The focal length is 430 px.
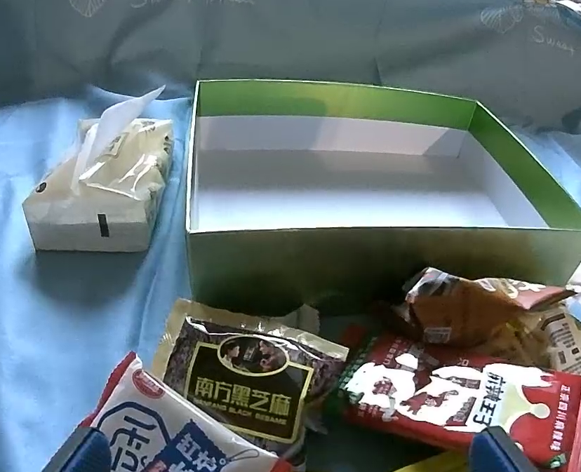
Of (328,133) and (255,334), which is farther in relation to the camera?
(328,133)

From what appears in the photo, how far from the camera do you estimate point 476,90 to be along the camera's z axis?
54.2 cm

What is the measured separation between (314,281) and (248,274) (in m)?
0.037

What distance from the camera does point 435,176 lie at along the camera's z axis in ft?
1.286

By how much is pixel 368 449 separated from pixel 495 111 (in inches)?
20.59

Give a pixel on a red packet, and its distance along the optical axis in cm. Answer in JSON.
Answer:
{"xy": [469, 404], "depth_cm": 16.3}

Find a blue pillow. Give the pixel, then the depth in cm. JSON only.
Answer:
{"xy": [294, 18], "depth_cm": 50.6}

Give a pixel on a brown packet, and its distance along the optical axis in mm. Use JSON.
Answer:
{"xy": [476, 306], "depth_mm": 188}

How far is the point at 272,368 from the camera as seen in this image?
0.573 ft

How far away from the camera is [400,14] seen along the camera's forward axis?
513mm

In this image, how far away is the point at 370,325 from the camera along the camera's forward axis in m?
0.248

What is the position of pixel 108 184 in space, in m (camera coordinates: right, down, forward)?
(-0.114, -0.036, 0.255)

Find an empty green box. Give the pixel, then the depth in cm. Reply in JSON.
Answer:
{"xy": [385, 253], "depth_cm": 22.6}

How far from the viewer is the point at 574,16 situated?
53.6cm

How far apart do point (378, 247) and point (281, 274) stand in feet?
0.173

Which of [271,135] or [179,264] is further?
[271,135]

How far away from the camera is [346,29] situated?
51.5 centimetres

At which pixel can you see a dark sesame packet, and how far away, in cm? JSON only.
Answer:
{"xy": [252, 376], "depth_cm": 17.4}

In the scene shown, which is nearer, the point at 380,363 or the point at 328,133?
the point at 380,363

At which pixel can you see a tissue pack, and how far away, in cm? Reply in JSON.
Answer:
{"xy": [104, 186], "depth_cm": 25.2}

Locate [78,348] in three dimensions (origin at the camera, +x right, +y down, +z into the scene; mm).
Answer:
(-120, 59, 214)

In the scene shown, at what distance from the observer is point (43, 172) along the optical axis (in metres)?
0.335

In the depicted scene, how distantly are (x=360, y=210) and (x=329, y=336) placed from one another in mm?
128
